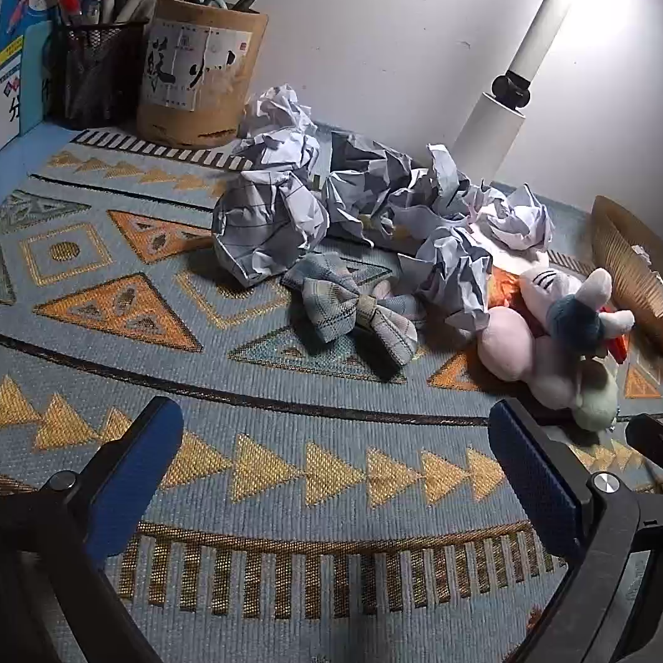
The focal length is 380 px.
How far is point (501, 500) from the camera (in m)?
0.152
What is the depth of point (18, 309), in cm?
13.9
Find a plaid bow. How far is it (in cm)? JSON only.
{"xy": [337, 307], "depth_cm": 18.4}
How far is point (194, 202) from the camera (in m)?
0.239
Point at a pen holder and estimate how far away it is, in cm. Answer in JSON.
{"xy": [95, 62], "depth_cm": 24.1}
